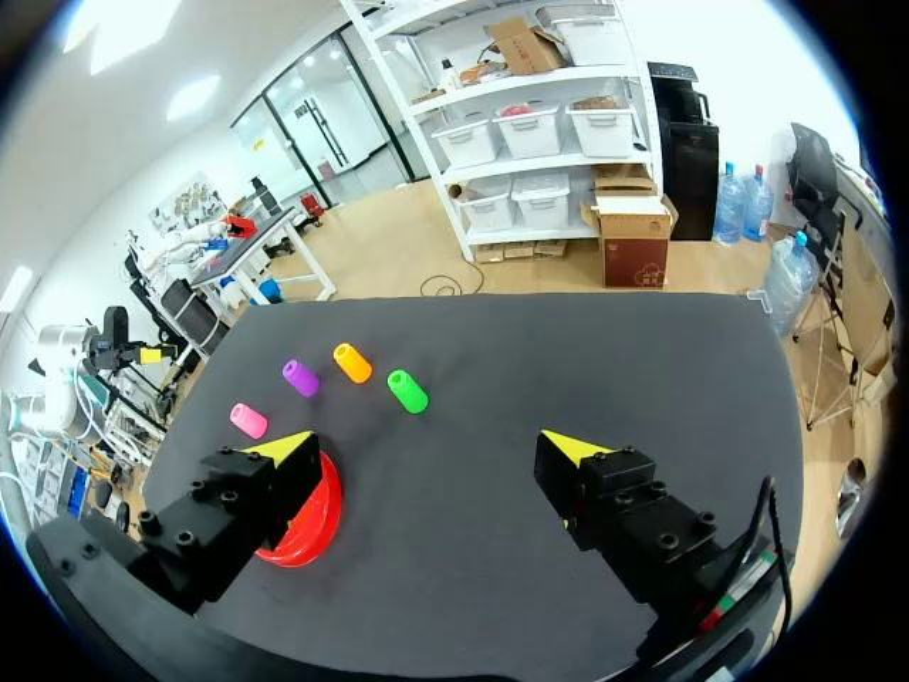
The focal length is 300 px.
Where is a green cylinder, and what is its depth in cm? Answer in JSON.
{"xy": [402, 384], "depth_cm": 32.2}
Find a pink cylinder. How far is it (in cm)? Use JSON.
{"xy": [247, 419], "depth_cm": 38.5}
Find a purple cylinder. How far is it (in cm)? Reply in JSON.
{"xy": [298, 375], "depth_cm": 40.2}
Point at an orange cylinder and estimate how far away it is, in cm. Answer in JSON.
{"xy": [348, 358], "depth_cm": 39.2}
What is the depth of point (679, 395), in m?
0.228
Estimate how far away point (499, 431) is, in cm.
29.2
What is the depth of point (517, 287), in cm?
157.0
